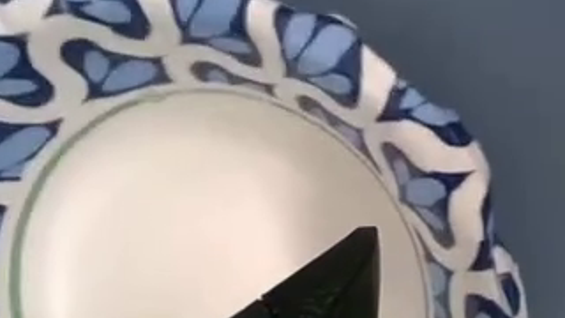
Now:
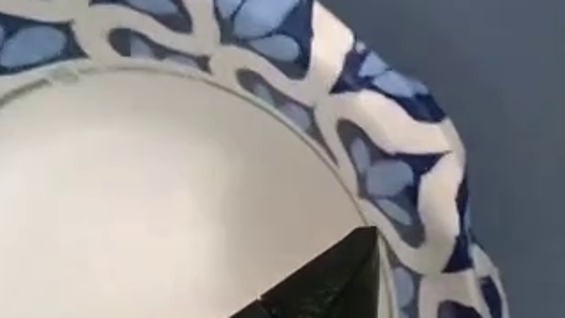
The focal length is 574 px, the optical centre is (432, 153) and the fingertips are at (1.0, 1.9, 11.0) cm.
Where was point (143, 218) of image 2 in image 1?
[223, 215]
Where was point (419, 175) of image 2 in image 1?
[450, 190]
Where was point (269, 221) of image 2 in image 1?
[328, 216]
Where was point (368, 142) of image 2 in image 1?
[407, 162]
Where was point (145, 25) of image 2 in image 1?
[223, 60]
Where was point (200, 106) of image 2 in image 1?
[265, 122]
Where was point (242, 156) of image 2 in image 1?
[302, 162]
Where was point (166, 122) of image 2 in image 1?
[238, 133]
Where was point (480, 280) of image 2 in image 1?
[500, 276]
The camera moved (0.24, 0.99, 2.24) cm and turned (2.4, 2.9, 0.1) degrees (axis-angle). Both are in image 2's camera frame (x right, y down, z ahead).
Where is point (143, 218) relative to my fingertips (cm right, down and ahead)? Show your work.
Match in image 1: (223, 215)
Lens distortion: small
With the camera's turn undone = (223, 215) rotated by (-2.4, -2.9, -0.1) degrees = (188, 241)
Shift in x = 188 - 143 = 45 px
Pixels from centre = 188 - 432 = -244 px
Depth = (focal length * move right - pixels from centre * move ahead) / shift = (574 * 0.24 - (-244) * 2.24) / 45 = (137.76 - (-546.56)) / 45 = 684.32 / 45 = 15.2 cm
Right of the camera = (x - centre x) * depth / focal length = (143 - 432) * 15.2 / 574 = -7.7 cm
Down from the camera = (y - centre y) * depth / focal length = (218 - 153) * 15.2 / 574 = 1.7 cm
Offset = (right, down, depth) - fingertips = (-7.7, 1.7, 15.2) - (1.0, 1.9, 11.0) = (-8.7, -0.2, 4.2) cm
Between the fingers? no
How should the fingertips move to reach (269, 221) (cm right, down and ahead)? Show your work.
Match in image 1: (328, 216)
Lens distortion: small
With the camera's turn undone = (328, 216) rotated by (-2.4, -2.9, -0.1) degrees = (297, 241)
Shift in x = 297 - 269 = 28 px
Pixels from centre = 297 - 432 = -135 px
Depth = (focal length * move right - pixels from centre * move ahead) / shift = (574 * 0.24 - (-135) * 2.24) / 28 = (137.76 - (-302.4)) / 28 = 440.16 / 28 = 15.7 cm
Right of the camera = (x - centre x) * depth / focal length = (269 - 432) * 15.7 / 574 = -4.5 cm
Down from the camera = (y - centre y) * depth / focal length = (221 - 153) * 15.7 / 574 = 1.9 cm
Offset = (right, down, depth) - fingertips = (-4.5, 1.9, 15.7) - (1.0, 1.9, 11.0) = (-5.5, 0.0, 4.7) cm
Between the fingers? no
